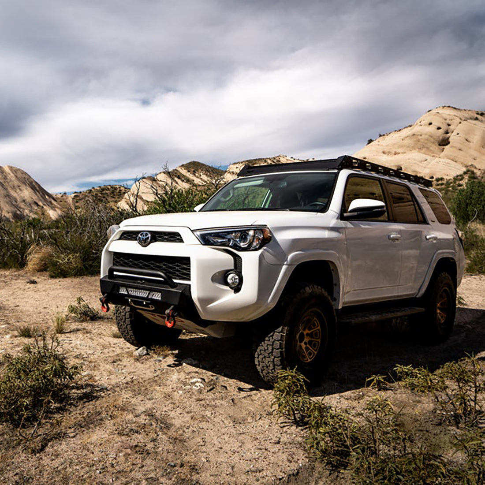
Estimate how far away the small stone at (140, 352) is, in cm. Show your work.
Edges: (133, 356), (148, 349)
Actual size ~ 17.9 cm
Apparent size = sqrt((148 - 133)**2 + (356 - 349)**2) = 17 px
Focal length ~ 460 px
Distance = focal length * actual size / apparent size = 460 * 17.9 / 17 = 484.4 cm
